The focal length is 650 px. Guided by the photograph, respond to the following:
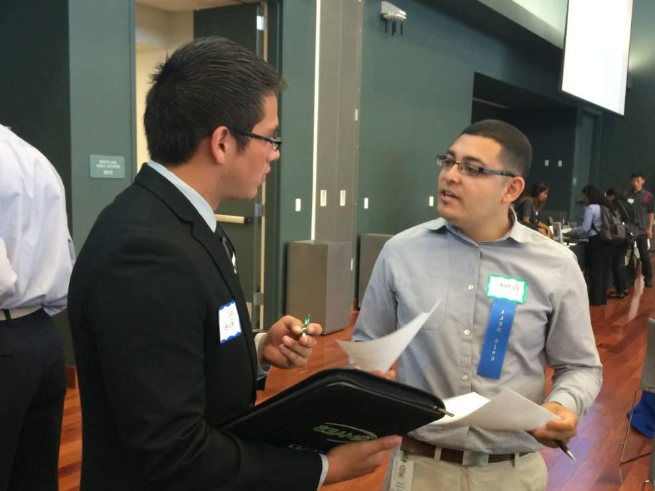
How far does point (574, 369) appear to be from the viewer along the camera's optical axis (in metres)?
1.59

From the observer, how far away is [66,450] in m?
3.44

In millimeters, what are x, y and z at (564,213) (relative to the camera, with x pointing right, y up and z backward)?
(4997, 666, -13404)

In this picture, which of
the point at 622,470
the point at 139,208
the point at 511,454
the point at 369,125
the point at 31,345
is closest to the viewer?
the point at 139,208

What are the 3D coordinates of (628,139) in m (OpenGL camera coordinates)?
(6.95, 2.45, -14.58)

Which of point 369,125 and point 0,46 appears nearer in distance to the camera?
point 0,46

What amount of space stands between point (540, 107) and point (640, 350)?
9067 millimetres

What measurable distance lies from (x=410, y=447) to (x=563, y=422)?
43cm

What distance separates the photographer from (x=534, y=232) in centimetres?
170

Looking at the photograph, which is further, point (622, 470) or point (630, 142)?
point (630, 142)

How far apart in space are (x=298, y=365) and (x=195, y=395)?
0.41 metres

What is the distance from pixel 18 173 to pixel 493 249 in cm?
135

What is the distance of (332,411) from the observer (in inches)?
40.0

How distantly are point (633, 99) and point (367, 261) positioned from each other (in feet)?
34.4

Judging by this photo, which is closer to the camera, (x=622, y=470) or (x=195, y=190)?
(x=195, y=190)

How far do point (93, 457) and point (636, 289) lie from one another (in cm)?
899

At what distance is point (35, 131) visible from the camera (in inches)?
164

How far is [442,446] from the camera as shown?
1566 mm

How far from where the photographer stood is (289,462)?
109 cm

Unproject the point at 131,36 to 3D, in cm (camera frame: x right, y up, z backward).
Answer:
(-125, 135, -433)

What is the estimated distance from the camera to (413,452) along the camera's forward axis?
1.60 meters

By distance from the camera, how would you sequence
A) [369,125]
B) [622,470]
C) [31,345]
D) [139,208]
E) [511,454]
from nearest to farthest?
[139,208] < [511,454] < [31,345] < [622,470] < [369,125]

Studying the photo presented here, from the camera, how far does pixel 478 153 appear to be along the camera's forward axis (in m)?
1.62
